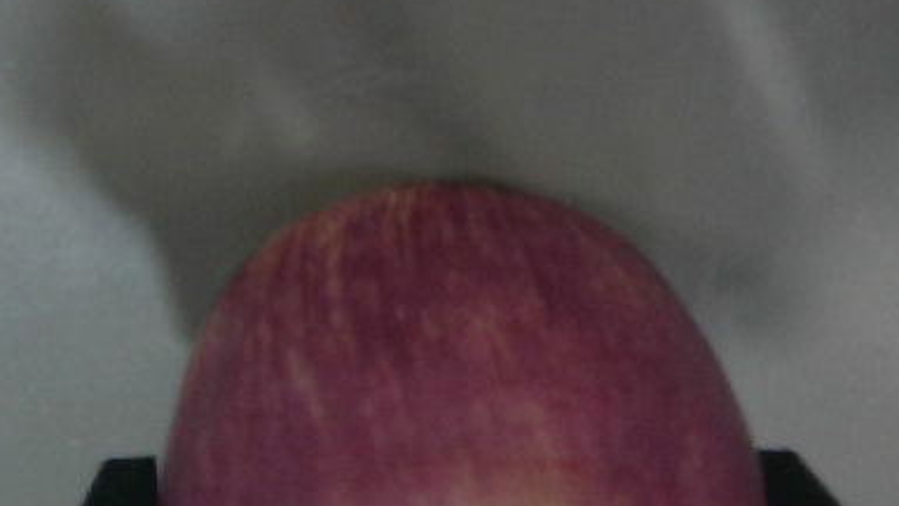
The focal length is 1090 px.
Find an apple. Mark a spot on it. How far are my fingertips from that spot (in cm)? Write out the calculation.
Where the fingertips would meet: at (440, 490), depth ≈ 16.0 cm
Apple: at (457, 439), depth ≈ 11.1 cm
Forward = object depth − fingertip depth = 11.1 − 16.0 = -4.9 cm
Right of the fingertips ≈ -0.2 cm
Down from the fingertips ≈ -2.3 cm
Straight-line distance = √(forward² + right² + down²) = √((-4.9)² + (-0.2)² + (-2.3)²) = 5.4 cm
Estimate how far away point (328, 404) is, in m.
0.116
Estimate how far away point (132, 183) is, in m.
0.149
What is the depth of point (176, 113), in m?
0.143
